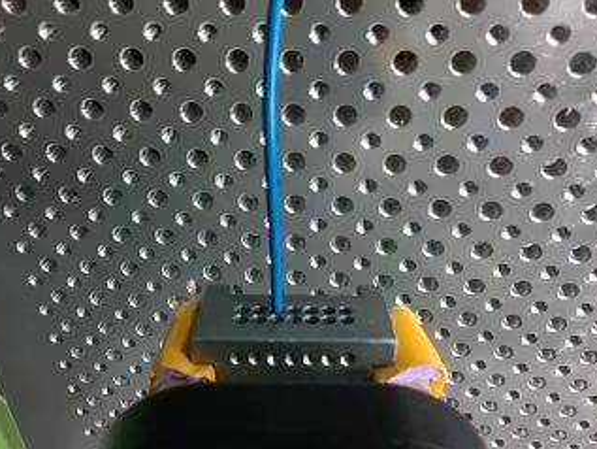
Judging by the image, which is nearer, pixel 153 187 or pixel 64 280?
pixel 153 187

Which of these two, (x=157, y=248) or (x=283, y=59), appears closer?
(x=283, y=59)

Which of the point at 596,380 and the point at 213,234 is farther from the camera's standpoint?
the point at 596,380

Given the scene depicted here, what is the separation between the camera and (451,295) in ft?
0.859

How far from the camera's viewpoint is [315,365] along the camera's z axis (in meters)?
0.111

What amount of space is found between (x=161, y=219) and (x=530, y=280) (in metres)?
0.166

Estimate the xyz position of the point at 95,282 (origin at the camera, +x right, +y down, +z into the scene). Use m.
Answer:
(-0.100, 0.028, 0.278)

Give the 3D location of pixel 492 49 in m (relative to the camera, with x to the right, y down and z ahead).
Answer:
(0.067, -0.060, 0.200)

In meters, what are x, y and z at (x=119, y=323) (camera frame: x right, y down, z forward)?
(-0.093, 0.051, 0.292)

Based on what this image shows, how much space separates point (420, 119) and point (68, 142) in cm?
14.3

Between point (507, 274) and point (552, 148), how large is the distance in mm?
61

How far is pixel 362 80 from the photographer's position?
21.0 cm

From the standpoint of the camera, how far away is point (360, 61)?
20.6 cm

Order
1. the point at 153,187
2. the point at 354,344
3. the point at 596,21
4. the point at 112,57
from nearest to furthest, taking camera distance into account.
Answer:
the point at 354,344 < the point at 596,21 < the point at 112,57 < the point at 153,187

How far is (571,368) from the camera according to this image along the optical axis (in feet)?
0.919

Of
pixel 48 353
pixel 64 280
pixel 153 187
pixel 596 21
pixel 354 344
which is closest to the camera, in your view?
pixel 354 344

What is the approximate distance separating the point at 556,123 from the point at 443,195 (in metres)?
0.048

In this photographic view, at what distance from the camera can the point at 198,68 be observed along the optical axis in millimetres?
213

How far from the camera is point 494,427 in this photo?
30.9 centimetres

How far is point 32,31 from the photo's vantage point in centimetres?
21.1

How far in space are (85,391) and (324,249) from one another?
17.6 cm

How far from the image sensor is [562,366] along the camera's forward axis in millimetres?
284
